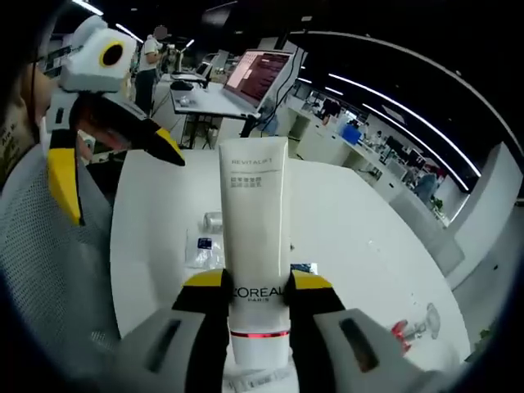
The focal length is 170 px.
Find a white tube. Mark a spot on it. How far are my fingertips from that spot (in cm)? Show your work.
Where the fingertips would meet: pixel (274, 266), depth ≈ 12.8 cm
White tube: pixel (254, 163), depth ≈ 10.2 cm
Ahead = object depth - fingertip depth = 10.2 - 12.8 = -2.6 cm
Right of the fingertips ≈ -1.5 cm
Down from the fingertips ≈ -7.5 cm
Total distance = √(ahead² + right² + down²) = √((-2.6)² + (-1.5)² + (-7.5)²) = 8.1 cm
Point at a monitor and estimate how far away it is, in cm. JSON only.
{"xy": [259, 69], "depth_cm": 48.6}
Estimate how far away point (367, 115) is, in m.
4.265
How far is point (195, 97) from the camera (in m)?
0.474
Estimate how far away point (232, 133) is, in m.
1.979
